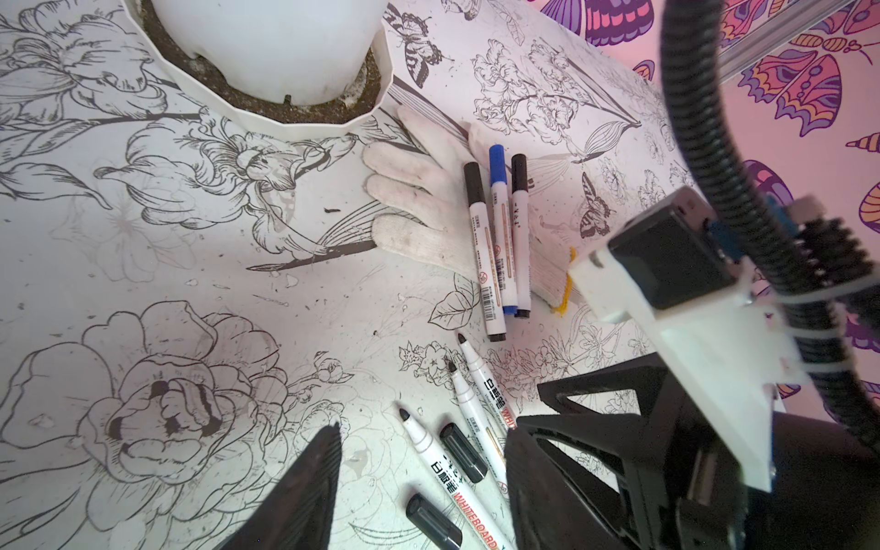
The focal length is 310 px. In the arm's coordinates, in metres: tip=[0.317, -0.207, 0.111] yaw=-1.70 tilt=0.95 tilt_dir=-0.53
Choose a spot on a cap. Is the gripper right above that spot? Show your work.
Cap: at (453, 440)
Spot straight below the gripper: (342, 424)
Offset right in the picture: about 0.069 m
Offset up in the picture: about -0.010 m
Picture right, in the arm's axes = (cos(yaw), sin(yaw)) = (cos(-1.70), sin(-1.70)) = (-0.129, -0.992)
Picture up, in the arm's axes = (-sin(yaw), cos(yaw)) = (0.992, -0.129)
Move = offset right * picture right + offset up * picture up = 0.069 * (-0.129, -0.992) + (-0.010) * (0.992, -0.129) = (-0.019, -0.067) m
Target = tip + move = (0.317, -0.207) + (-0.019, -0.067) = (0.298, -0.274) m
Length of the move = sqrt((-0.019)^2 + (-0.067)^2) = 0.070 m
Lined up (within 0.02 m)? 0.070 >= 0.02, so no
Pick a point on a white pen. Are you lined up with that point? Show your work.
White pen: at (429, 449)
Spot straight below the gripper: (342, 424)
Offset right in the picture: about 0.051 m
Offset up in the picture: about -0.015 m
Picture right, in the arm's axes = (cos(yaw), sin(yaw)) = (cos(-1.70), sin(-1.70)) = (-0.129, -0.992)
Picture up, in the arm's axes = (-sin(yaw), cos(yaw)) = (0.992, -0.129)
Move = offset right * picture right + offset up * picture up = 0.051 * (-0.129, -0.992) + (-0.015) * (0.992, -0.129) = (-0.021, -0.049) m
Target = tip + move = (0.317, -0.207) + (-0.021, -0.049) = (0.296, -0.256) m
Length of the move = sqrt((-0.021)^2 + (-0.049)^2) = 0.053 m
Lined up (within 0.02 m)? 0.053 >= 0.02, so no
